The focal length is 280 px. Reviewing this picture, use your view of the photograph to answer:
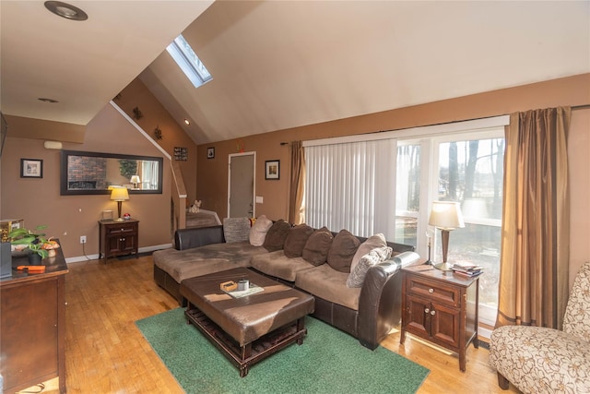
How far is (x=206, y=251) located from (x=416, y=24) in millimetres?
3480

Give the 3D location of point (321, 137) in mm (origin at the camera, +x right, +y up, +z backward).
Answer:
(397, 893, -4176)

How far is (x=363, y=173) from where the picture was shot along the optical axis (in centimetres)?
366

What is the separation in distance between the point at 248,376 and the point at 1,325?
155cm

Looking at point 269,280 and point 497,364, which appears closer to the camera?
point 497,364

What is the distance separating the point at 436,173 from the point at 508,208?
798mm

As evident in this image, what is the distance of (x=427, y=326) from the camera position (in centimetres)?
237

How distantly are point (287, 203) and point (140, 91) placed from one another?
15.8 feet

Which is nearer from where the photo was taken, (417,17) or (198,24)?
(417,17)

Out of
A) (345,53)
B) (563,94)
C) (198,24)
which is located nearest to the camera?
(563,94)

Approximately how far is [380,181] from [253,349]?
2.36 metres

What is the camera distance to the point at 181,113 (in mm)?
6613

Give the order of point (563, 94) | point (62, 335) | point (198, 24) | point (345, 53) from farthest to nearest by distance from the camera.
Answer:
point (198, 24) > point (345, 53) > point (563, 94) > point (62, 335)

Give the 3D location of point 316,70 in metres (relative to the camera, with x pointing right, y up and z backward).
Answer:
(0.27, 1.57, -3.44)

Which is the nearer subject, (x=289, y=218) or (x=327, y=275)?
(x=327, y=275)

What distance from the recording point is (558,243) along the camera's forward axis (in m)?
2.25

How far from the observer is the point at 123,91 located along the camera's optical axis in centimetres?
637

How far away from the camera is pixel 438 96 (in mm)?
2914

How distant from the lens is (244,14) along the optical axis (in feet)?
10.7

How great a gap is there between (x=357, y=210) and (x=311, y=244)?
0.83 meters

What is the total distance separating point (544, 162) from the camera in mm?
2312

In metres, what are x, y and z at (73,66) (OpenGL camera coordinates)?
(-1.83, 1.07, -2.28)

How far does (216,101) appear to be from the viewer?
5.15 meters
